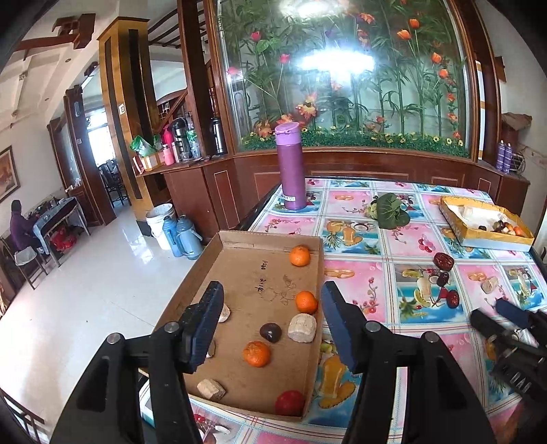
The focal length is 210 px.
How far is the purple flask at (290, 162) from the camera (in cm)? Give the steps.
Physical size ≈ 6.1 cm
Opposite edges: (278, 163), (303, 161)
Size in the image = sqrt((303 - 278)^2 + (163 - 161)^2) = 25 px
Distance = focal length * physical size / size in the image = 210 * 6.1 / 25 = 51.2 cm
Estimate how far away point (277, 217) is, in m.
0.532
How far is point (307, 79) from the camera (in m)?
1.073
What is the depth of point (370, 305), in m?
0.274
